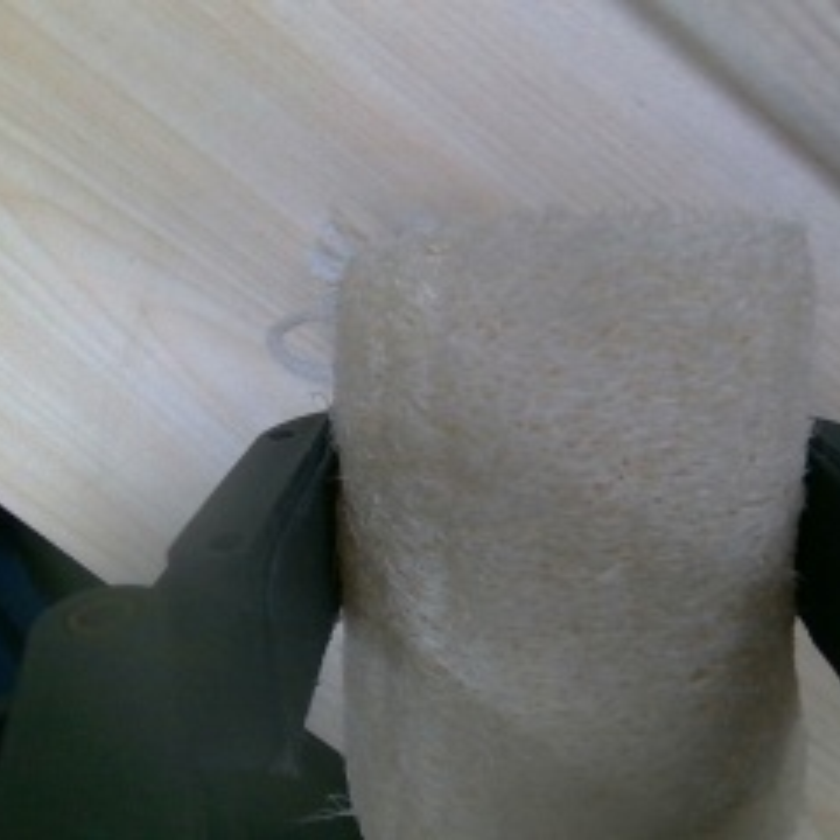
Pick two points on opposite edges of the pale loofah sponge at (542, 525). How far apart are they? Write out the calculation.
Real size ≈ 5.0 cm
Edges: (348, 525), (792, 525)
Size in the image = 792 - 348 = 444 px
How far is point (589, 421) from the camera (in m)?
0.077
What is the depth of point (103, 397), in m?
0.184
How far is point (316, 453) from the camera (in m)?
0.093
